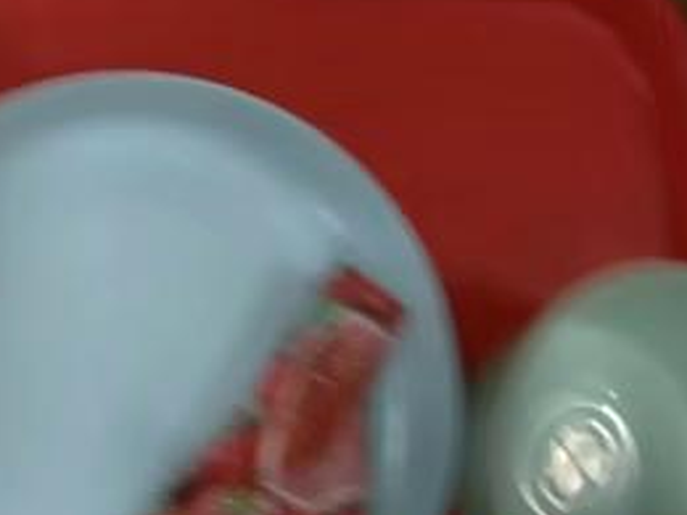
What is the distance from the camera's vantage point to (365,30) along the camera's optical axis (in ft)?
0.998

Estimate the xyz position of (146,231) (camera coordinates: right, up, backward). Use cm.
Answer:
(-6.1, 0.8, -25.9)

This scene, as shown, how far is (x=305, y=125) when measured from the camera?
0.870 feet

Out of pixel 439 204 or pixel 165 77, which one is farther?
pixel 439 204

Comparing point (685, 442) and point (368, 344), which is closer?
point (368, 344)

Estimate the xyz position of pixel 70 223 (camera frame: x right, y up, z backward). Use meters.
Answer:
(-0.083, 0.011, -0.250)

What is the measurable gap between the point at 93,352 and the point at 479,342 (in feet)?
0.425

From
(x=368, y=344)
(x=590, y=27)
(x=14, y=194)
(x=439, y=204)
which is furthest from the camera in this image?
(x=590, y=27)

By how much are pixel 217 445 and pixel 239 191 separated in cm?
7.9

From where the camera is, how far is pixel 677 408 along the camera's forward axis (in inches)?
12.62

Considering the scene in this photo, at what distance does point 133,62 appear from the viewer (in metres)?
0.269

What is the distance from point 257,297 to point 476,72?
0.382 ft

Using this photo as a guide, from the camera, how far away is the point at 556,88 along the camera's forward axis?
331 millimetres

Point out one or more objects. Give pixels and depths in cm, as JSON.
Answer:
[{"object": "pale blue plate", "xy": [46, 323], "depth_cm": 24.3}]

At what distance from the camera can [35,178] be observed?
245mm

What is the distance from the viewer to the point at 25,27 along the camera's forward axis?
0.256 meters

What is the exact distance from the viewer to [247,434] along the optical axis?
0.250 meters

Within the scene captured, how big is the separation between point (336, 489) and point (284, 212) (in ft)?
0.283
